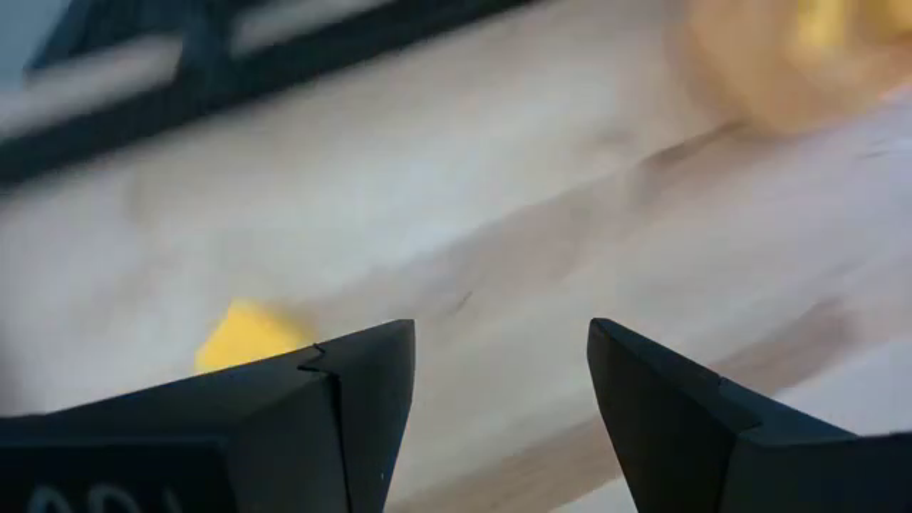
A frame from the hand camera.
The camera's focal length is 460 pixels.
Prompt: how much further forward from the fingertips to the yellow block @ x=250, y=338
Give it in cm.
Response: 6.7 centimetres

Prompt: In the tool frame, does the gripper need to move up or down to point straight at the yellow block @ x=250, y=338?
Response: down

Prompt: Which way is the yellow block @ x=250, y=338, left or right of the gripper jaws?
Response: left

